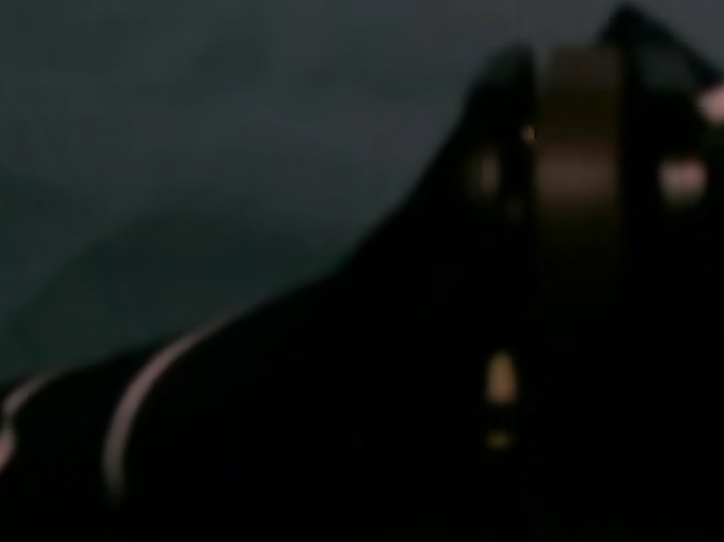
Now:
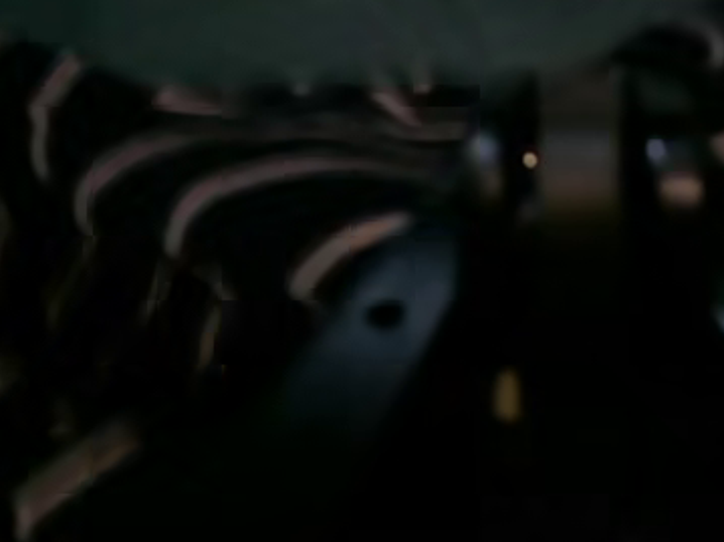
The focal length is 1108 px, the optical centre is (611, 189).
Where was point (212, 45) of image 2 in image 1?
out of view
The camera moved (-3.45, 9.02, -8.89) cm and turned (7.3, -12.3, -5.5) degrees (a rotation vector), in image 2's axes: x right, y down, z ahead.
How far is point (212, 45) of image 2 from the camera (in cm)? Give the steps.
Same point in image 1: out of view, so can't triangulate
Depth by eye: about 34.5 cm
